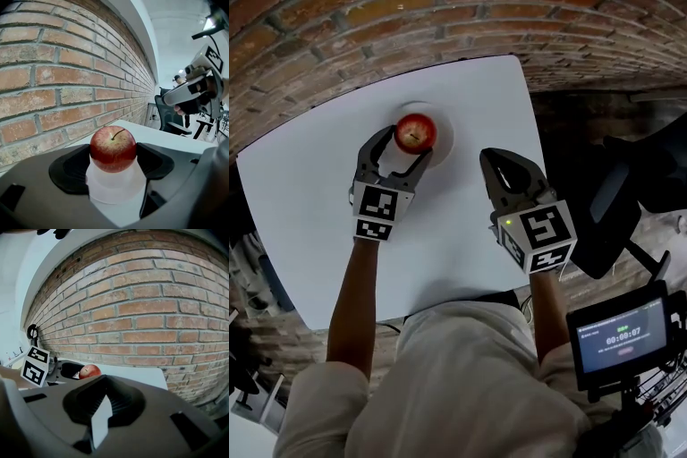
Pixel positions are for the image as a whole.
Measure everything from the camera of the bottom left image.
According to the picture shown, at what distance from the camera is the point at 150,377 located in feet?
0.83

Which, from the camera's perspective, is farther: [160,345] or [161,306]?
[160,345]

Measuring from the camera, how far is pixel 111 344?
0.32m

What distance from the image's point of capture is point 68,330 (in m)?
0.37

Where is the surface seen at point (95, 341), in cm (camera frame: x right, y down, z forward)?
(-9.5, -1.0, 33.9)

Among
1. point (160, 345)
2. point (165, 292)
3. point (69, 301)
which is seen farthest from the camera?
point (69, 301)

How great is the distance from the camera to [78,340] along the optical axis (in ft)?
1.23

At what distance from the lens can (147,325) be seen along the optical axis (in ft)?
0.80

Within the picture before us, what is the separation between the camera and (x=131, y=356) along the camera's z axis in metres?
0.31

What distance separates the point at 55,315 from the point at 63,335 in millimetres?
161

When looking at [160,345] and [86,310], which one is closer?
[160,345]

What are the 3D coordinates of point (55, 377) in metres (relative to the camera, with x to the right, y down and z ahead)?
(-0.153, 0.091, 0.130)

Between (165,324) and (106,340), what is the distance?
0.833 ft

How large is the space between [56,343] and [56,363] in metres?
0.44

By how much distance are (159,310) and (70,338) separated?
0.49 metres

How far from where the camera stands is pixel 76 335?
36.4cm

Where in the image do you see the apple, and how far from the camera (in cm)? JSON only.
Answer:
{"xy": [90, 371], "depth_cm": 19.6}

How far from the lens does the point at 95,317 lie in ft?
0.95
